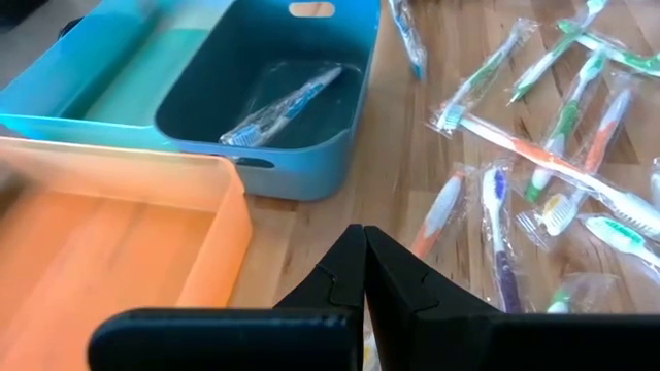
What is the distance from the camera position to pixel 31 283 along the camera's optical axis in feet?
0.853

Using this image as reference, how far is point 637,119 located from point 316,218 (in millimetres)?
284

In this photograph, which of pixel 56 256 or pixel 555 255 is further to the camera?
pixel 56 256

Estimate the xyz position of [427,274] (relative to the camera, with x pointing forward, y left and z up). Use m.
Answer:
(0.071, -0.020, -0.018)

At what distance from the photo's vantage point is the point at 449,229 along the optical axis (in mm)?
244

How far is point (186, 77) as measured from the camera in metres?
0.262

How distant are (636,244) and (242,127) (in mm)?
284

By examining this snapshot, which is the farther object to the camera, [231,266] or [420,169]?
[420,169]

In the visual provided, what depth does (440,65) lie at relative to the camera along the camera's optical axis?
1.164 ft

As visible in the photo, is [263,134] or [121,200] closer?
[263,134]

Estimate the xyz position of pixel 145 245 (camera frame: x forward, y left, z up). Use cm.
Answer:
(26.8, 15.1, -4.6)

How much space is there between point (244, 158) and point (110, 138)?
12.7cm

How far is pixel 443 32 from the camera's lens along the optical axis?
38.8 centimetres

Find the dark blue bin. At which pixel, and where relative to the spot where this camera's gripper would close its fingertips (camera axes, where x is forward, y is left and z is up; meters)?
(310, 166), offset (0.110, 0.024, 0.034)

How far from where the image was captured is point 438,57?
36.3 centimetres

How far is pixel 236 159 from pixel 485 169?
0.193 meters

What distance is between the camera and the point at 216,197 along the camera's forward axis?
0.846 ft

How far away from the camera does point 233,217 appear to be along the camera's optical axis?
221 mm
